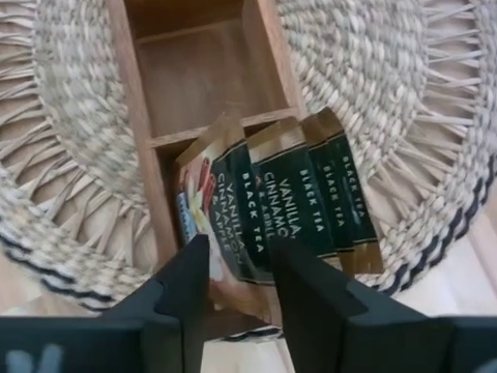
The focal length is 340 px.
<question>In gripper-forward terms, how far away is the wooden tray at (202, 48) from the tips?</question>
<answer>4.7 inches</answer>
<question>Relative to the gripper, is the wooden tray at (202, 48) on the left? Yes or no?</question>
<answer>yes</answer>
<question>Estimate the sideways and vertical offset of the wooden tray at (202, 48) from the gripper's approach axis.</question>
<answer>left 0.5 inches, then up 2.5 inches</answer>
